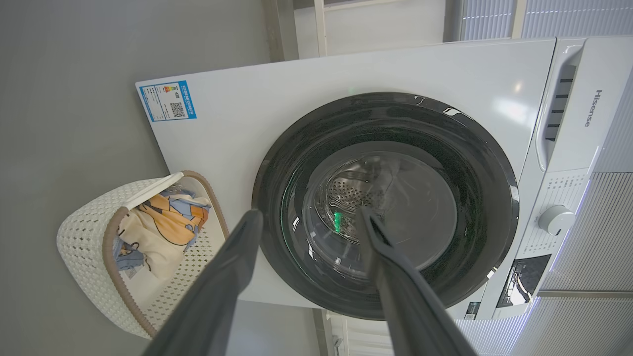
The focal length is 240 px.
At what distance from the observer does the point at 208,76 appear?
1.277 feet

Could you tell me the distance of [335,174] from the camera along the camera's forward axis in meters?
0.48

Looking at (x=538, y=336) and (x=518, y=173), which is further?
(x=538, y=336)

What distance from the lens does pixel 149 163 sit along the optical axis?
47.5cm

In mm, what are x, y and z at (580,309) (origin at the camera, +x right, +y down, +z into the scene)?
(1816, 942, 1556)

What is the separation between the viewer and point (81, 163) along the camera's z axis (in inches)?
14.02

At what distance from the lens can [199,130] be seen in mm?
436

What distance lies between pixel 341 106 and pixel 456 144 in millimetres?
178

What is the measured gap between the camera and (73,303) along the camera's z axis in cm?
33.9

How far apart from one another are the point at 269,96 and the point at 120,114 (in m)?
0.27

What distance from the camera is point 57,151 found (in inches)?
12.75

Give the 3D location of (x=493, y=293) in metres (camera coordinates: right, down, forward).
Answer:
(0.378, 0.259, 0.508)

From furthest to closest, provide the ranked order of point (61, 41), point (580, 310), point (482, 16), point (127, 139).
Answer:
point (580, 310), point (482, 16), point (127, 139), point (61, 41)

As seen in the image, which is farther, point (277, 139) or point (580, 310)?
point (580, 310)

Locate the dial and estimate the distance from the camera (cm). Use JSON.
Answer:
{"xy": [556, 219], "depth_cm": 40.3}

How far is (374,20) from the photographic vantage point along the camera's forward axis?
92.3 centimetres

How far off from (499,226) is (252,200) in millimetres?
420

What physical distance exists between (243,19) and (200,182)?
629mm
